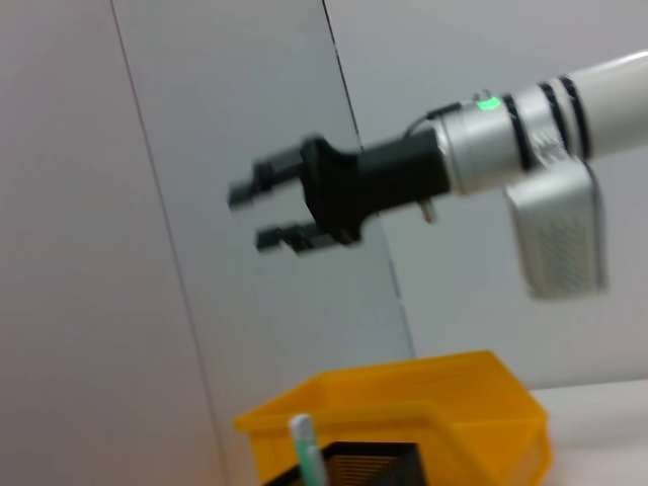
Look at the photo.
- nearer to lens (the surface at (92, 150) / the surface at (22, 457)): The surface at (22, 457).
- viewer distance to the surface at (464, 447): 16.3 inches.
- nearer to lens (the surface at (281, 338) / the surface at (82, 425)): The surface at (82, 425).
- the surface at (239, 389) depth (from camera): 24.2 inches.
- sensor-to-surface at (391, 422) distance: 17.4 inches.
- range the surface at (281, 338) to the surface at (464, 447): 11.9 inches.
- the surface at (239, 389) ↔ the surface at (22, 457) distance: 8.7 inches.
